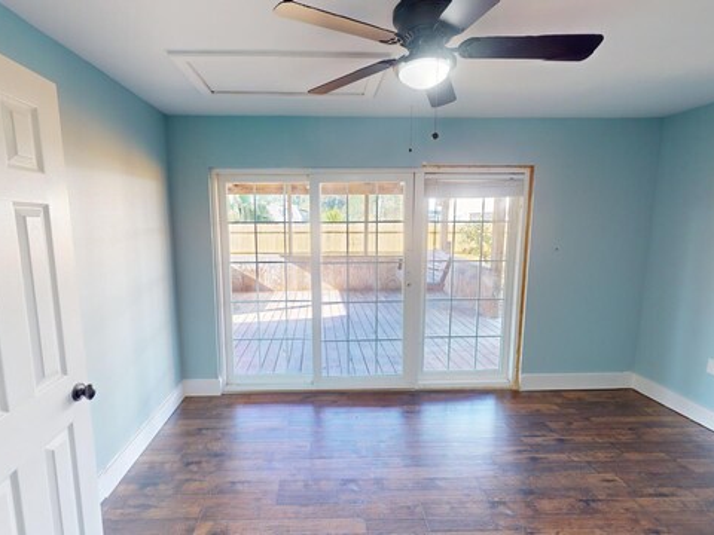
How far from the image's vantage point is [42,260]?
3.65 feet

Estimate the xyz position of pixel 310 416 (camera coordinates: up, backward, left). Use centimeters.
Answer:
(-118, -275, 39)

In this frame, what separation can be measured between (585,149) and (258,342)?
131 inches

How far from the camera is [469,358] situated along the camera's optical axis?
3.44m

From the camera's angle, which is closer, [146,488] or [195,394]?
[146,488]

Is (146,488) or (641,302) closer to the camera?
(146,488)

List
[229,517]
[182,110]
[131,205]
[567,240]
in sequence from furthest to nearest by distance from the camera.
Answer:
[567,240] > [182,110] > [131,205] > [229,517]

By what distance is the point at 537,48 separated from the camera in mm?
1381

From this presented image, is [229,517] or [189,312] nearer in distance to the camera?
[229,517]

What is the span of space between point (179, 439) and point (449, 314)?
2.47 meters

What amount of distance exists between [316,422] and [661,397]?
2903mm

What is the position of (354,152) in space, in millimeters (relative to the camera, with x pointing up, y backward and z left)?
(966, -2939, 39)

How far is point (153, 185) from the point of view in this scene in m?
2.50

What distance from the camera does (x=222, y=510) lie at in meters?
1.83

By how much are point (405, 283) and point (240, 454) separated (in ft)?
6.10

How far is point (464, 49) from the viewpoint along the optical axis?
1396 mm

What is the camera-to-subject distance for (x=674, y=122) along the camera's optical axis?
10.1ft

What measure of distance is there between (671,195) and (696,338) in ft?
3.77

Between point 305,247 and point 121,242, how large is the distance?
1.43 m

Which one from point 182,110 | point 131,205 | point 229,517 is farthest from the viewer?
point 182,110

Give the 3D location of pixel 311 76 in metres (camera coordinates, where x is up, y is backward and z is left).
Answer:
(1.13, -2.06, 0.28)

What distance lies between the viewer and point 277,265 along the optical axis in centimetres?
308

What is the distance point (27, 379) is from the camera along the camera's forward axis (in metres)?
1.03
